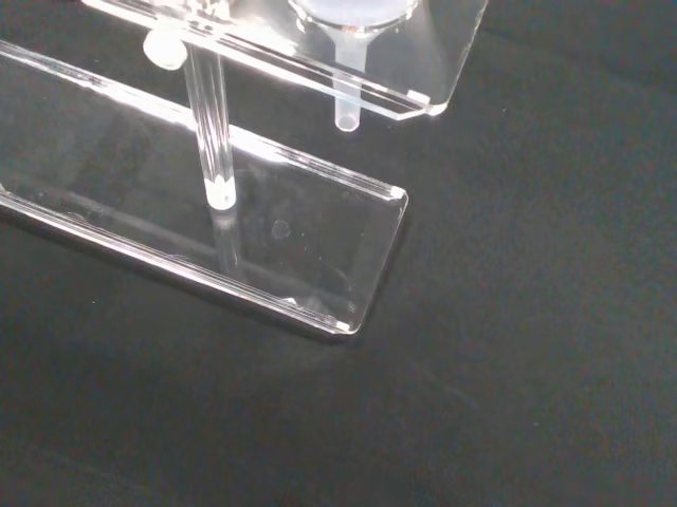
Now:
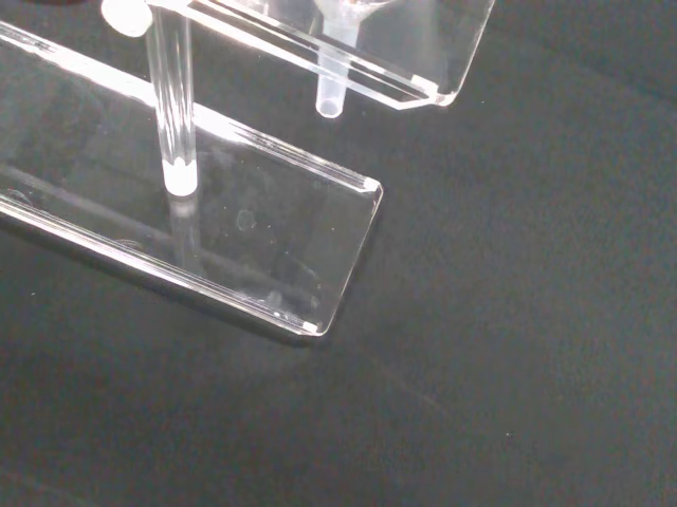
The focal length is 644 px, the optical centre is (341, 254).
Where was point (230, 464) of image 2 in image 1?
[273, 452]
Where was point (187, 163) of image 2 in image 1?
[226, 179]
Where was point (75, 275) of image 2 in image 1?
[130, 284]
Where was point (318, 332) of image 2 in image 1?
[350, 330]
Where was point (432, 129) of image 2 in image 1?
[454, 138]
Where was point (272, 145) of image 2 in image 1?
[303, 160]
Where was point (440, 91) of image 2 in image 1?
[431, 102]
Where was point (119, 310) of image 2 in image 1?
[169, 315]
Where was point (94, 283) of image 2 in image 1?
[147, 291]
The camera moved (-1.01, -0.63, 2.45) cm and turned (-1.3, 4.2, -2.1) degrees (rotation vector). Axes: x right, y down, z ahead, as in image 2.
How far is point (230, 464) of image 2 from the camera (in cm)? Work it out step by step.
Match in image 1: (273, 452)
Lens distortion: small
Without the rotation = (273, 452) rotated by (1.3, -4.2, 2.1) degrees = (218, 435)
Disparity in y = 435 − 464 = -29 px
Pixels from centre = 435 − 254 = 181 px
Depth = (focal length × move down − pixels from centre × move ahead) ÷ disparity = (644 × (-0.63) − 181 × 2.45) ÷ (-29) = (-405.72 − 443.45) ÷ (-29) = -849.17 ÷ (-29) = 29.3 cm
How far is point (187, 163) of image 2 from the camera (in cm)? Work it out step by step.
Match in image 1: (226, 179)
Lens distortion: small
Without the rotation = (226, 179) rotated by (1.3, -4.2, 2.1) degrees = (179, 158)
Disparity in x = 179 − 187 = -8 px, too small to triangulate
Estimated depth ≈ 31.3 cm
